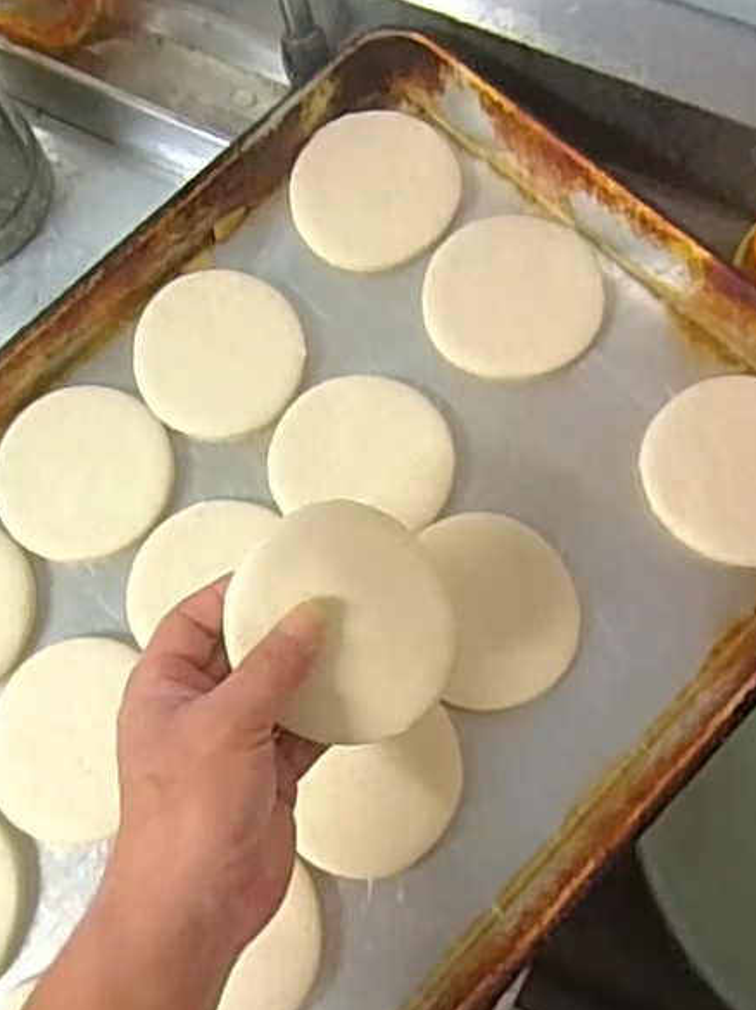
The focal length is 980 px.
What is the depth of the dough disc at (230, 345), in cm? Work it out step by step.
Edge pixels: (132, 356), (307, 356)
Actual size ≈ 10.2 cm
Apparent size = 307 - 132 = 175 px
Depth = focal length * actual size / apparent size = 980 * 10.2 / 175 = 57.1 cm
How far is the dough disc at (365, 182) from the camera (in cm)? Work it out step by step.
Edge pixels: (287, 191), (462, 191)
Actual size ≈ 10.5 cm
Apparent size = 462 - 287 = 175 px
Depth = focal length * actual size / apparent size = 980 * 10.5 / 175 = 58.8 cm
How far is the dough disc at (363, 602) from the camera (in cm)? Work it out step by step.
Edge pixels: (338, 499), (338, 746)
Actual size ≈ 10.4 cm
Apparent size = 746 - 499 = 247 px
Depth = focal length * actual size / apparent size = 980 * 10.4 / 247 = 41.3 cm
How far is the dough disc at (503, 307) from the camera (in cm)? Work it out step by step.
Edge pixels: (421, 297), (606, 297)
Actual size ≈ 10.7 cm
Apparent size = 606 - 421 = 185 px
Depth = focal length * actual size / apparent size = 980 * 10.7 / 185 = 56.7 cm
